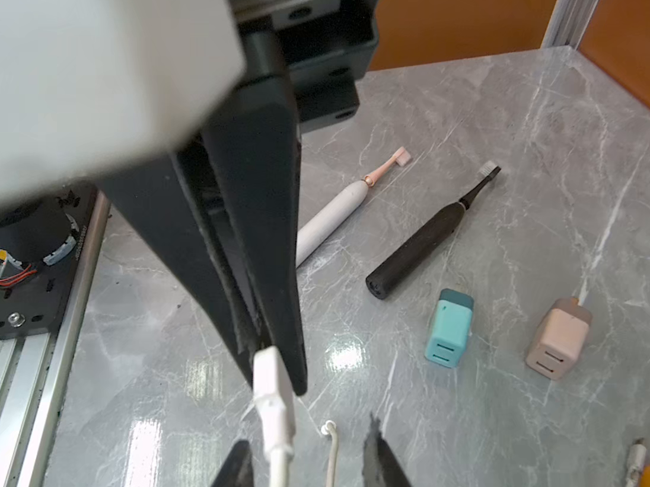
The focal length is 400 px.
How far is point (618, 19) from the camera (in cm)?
59.3
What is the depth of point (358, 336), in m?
0.351
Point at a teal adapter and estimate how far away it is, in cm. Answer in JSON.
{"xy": [447, 343], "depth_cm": 30.4}
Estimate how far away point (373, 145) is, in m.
0.518
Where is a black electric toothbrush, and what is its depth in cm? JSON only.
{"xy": [391, 272], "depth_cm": 36.7}
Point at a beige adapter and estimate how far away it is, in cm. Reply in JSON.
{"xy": [561, 333], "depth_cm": 30.0}
